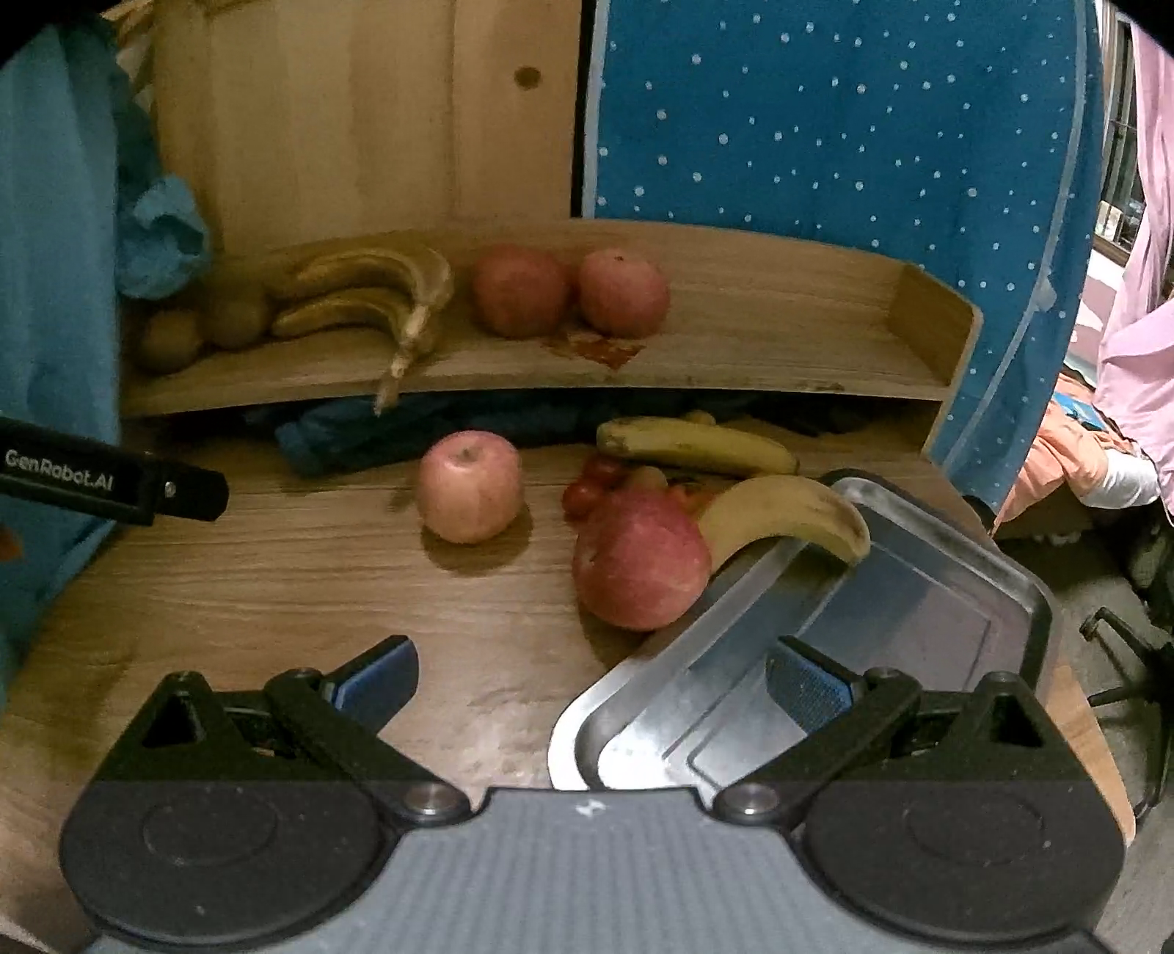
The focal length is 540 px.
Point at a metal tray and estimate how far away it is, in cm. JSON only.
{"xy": [715, 693], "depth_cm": 24.6}
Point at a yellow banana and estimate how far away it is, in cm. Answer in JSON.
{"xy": [385, 310], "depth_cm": 33.8}
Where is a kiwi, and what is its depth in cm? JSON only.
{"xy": [169, 346], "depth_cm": 30.3}
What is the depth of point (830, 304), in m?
0.41
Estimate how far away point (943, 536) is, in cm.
32.1
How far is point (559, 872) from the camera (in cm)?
4.5
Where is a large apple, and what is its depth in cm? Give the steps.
Location: (470, 475)
Endpoints: (463, 431), (474, 542)
Apparent span = sqrt((474 - 463)**2 + (542 - 431)**2) = 112 px
Physical span ~ 6.3 cm
Distance = focal length * physical span / apparent span = 540 * 6.3 / 112 = 30.4 cm
